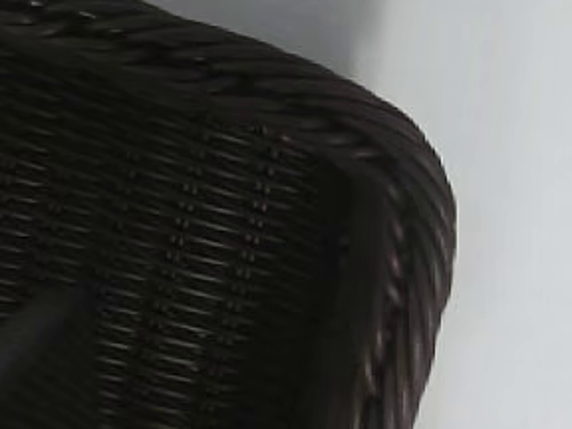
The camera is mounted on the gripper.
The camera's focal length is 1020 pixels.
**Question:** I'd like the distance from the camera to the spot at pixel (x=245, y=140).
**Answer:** 0.311 m

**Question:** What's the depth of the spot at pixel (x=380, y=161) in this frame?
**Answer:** 0.200 m

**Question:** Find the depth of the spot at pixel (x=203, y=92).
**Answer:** 0.210 m

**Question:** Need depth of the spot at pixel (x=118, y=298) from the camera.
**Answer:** 0.322 m

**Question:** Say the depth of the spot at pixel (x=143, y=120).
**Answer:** 0.317 m

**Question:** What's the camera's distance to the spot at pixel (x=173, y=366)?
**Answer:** 0.320 m

